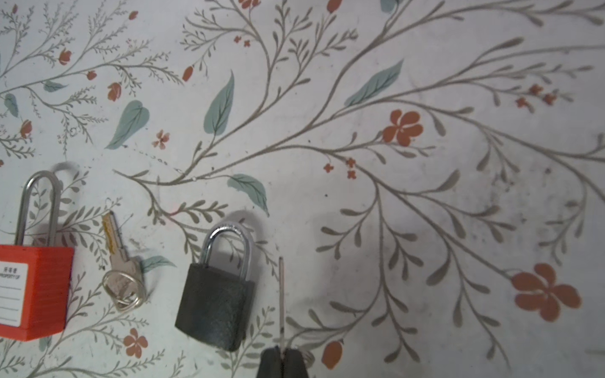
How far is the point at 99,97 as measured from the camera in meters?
0.173

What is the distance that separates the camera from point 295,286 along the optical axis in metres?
0.126

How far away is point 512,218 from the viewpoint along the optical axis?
11.2 centimetres

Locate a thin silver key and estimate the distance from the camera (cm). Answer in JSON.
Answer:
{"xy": [281, 301], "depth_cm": 12.6}

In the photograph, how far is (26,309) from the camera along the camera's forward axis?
0.440ft

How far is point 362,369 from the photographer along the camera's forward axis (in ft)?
0.373

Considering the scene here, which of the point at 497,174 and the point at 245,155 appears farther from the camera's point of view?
the point at 245,155

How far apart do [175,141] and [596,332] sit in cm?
19.1

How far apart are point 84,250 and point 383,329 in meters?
0.166

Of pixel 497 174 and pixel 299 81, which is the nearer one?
pixel 497 174

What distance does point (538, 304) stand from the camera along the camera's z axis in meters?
0.105

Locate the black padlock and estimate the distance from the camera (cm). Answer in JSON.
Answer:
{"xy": [216, 305], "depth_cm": 12.0}

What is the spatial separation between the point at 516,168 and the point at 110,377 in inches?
8.24

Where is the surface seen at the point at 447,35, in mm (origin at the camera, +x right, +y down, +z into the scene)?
(61, -61, 129)

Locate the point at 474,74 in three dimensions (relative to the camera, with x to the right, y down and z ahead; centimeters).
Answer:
(7.0, -4.3, 12.4)

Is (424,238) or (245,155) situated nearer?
(424,238)

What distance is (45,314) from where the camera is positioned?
14.1 cm

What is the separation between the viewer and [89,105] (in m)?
0.174

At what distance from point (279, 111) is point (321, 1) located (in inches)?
2.17
